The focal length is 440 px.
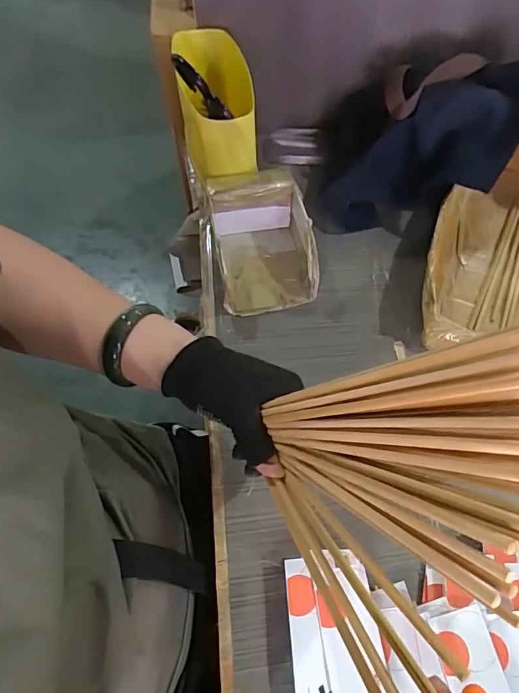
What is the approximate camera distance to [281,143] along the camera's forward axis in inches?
25.56

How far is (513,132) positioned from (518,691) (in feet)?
1.71

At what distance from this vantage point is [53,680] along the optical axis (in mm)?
229

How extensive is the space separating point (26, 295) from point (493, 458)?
1.110ft

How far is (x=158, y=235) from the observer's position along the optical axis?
4.561ft

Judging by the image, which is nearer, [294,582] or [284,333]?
[294,582]

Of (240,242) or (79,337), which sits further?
(240,242)

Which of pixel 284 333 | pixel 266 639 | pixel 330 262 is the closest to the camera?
pixel 266 639

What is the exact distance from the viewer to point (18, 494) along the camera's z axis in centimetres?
24.0

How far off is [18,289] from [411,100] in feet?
1.45

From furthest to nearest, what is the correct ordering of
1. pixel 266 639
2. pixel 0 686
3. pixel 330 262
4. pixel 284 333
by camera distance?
pixel 330 262, pixel 284 333, pixel 266 639, pixel 0 686

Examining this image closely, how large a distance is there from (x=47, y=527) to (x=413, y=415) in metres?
0.21

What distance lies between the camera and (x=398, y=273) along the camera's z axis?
0.53 m

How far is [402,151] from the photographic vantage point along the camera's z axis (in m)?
0.53

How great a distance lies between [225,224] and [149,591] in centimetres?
38.6

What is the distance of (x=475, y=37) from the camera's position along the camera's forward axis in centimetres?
56.5

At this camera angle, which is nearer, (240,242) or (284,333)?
(284,333)

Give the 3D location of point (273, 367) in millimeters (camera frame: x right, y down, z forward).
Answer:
(16, 21, 355)

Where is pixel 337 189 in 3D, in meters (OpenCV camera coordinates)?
(0.104, -0.184, 0.559)

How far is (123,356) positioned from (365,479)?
21.6cm

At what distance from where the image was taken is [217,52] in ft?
1.78

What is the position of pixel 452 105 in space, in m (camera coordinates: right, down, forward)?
(0.226, -0.268, 0.515)

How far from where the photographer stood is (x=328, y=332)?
0.48 meters
